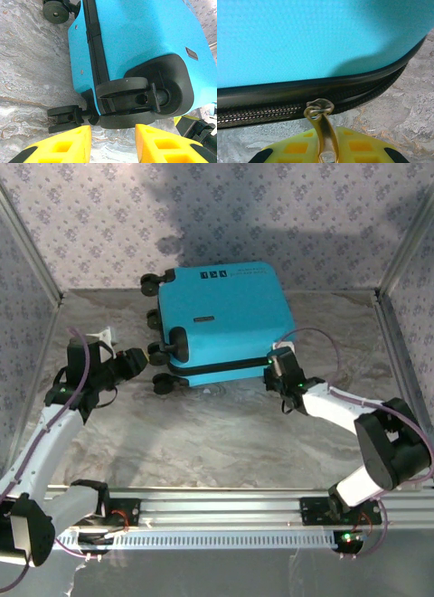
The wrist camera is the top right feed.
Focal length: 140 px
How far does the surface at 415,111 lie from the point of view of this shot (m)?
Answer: around 0.166 m
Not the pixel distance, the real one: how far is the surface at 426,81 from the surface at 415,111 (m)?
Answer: around 0.045 m
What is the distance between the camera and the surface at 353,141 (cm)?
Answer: around 7.1 cm
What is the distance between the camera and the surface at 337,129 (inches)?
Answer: around 3.4 in
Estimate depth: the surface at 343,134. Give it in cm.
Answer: around 7.8 cm
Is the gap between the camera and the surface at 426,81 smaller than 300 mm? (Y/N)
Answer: Y
